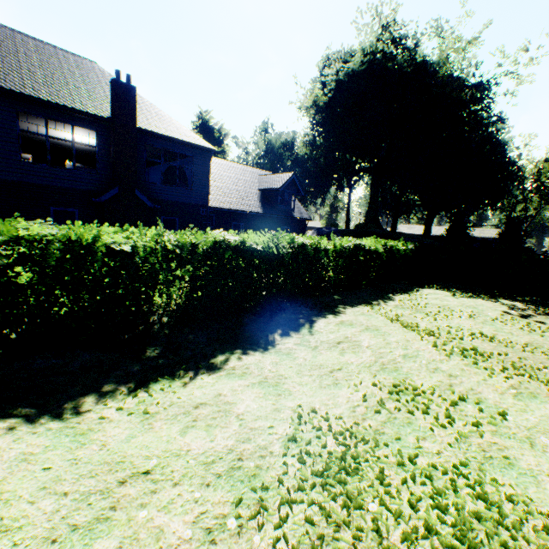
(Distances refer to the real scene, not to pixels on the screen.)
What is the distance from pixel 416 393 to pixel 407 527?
256cm

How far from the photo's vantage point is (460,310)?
423 inches

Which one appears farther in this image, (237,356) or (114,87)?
(114,87)

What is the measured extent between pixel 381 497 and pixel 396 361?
12.4ft

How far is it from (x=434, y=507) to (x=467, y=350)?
17.4 ft

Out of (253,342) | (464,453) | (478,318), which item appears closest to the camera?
(464,453)

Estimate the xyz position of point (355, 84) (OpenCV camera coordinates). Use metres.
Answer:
(10.41, -24.40, 35.25)

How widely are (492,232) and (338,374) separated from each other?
69278 mm

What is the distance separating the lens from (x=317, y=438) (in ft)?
12.4

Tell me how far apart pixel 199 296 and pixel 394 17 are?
43.1 metres

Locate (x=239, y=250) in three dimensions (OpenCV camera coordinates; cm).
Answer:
(-103, -70, 812)

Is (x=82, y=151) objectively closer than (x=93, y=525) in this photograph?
No

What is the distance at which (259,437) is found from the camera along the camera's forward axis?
3.72 metres

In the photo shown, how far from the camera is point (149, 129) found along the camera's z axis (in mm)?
14477

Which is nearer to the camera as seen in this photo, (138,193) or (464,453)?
(464,453)

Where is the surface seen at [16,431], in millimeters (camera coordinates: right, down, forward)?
(-3237, 1977, 3447)

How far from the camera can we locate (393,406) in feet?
15.3

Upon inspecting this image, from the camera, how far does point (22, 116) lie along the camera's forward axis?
13141 millimetres

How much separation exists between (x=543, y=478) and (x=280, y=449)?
10.8 ft

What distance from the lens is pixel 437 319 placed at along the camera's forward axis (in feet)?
32.7

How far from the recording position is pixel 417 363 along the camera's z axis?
20.3 feet

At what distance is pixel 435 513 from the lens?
2.86 m

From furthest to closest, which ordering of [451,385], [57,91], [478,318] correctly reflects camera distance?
[57,91] → [478,318] → [451,385]
